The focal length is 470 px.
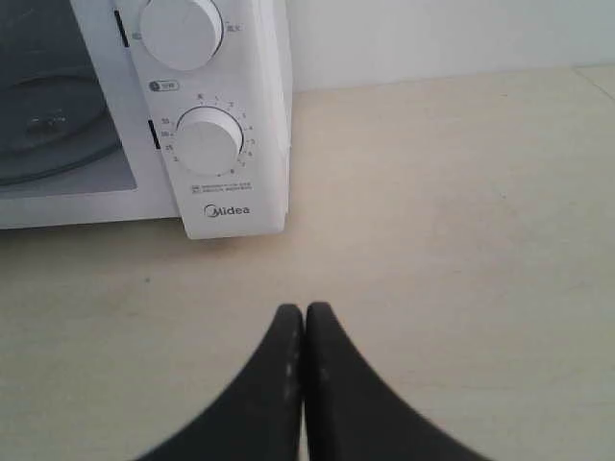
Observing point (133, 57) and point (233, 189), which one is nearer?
point (133, 57)

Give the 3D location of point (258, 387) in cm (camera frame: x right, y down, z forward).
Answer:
(-0.8, 2.9, 7.8)

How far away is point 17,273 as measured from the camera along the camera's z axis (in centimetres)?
40.6

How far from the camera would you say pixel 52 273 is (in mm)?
401

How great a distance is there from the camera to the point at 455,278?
0.353 meters

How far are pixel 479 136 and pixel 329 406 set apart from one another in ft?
1.615

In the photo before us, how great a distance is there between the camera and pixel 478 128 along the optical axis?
0.530 m

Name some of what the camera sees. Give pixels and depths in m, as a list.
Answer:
- dial panel (207,140): 0.320 m

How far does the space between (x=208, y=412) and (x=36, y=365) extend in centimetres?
31.6

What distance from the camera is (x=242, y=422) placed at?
0.068 m

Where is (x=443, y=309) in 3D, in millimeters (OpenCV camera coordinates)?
(96, 68, 330)

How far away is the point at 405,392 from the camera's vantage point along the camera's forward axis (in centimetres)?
28.4

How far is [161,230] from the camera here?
17.08 inches

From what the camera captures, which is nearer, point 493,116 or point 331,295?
point 331,295

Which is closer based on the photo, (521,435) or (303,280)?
(521,435)

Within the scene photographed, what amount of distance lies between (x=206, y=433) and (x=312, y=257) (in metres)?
0.322

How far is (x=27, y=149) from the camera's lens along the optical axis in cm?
45.9

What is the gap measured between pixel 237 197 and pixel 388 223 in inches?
5.35
